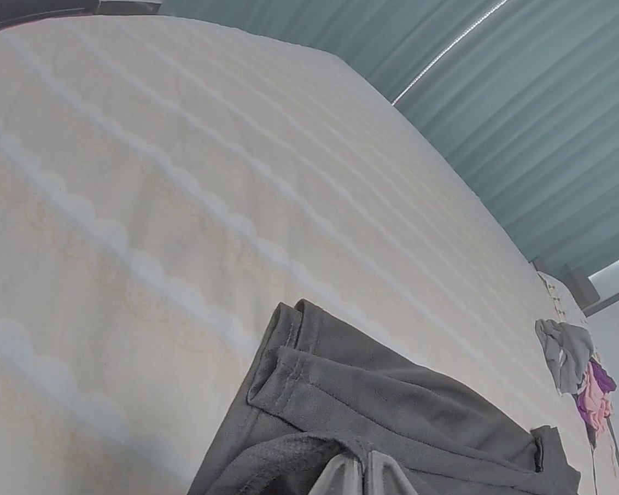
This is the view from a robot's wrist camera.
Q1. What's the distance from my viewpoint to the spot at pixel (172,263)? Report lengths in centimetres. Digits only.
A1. 17.0

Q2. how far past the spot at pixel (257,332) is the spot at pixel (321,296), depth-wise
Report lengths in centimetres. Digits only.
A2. 5.3

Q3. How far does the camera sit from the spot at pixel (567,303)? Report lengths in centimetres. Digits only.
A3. 101.3

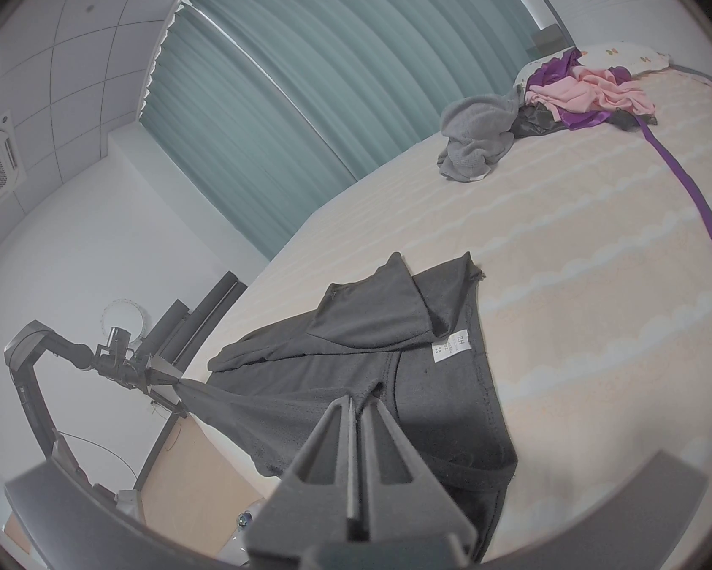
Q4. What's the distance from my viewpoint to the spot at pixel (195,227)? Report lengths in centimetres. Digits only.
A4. 206.2

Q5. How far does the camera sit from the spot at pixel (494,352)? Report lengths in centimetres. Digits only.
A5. 13.8

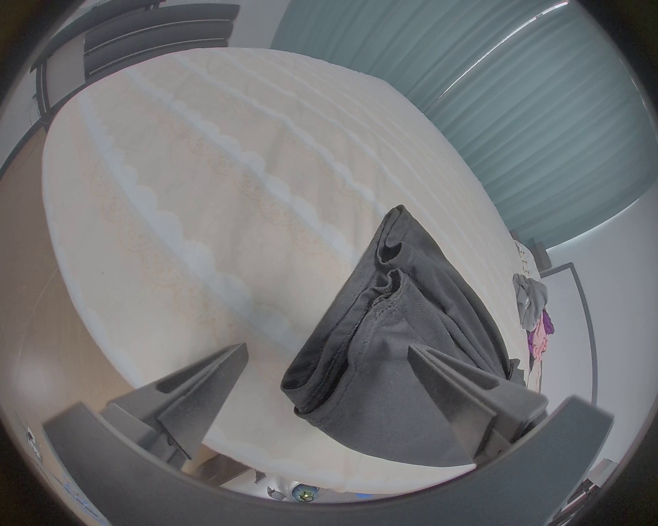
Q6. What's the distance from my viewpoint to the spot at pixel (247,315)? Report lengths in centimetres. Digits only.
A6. 9.1

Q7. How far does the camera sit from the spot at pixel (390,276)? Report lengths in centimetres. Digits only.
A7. 14.9

